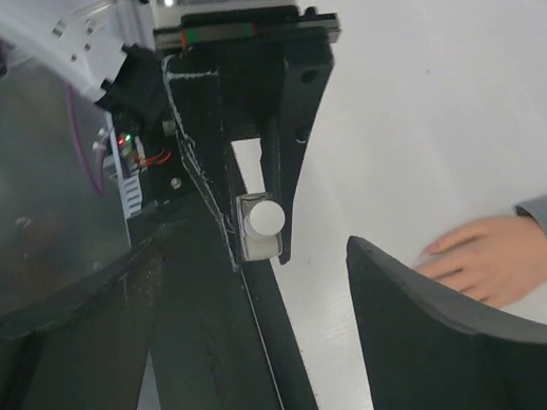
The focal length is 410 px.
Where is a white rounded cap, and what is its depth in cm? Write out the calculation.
Position in the image: (265, 220)
Endpoints: (253, 208), (277, 233)
Size in the image = sqrt((277 - 253)^2 + (233 - 208)^2) = 35 px
Actual size: about 1.6 cm
Distance = focal length * actual size / size in the image = 410 * 1.6 / 35 = 18.7 cm
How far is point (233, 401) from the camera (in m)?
0.441
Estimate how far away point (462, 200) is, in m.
0.461
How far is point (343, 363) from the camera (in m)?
0.434
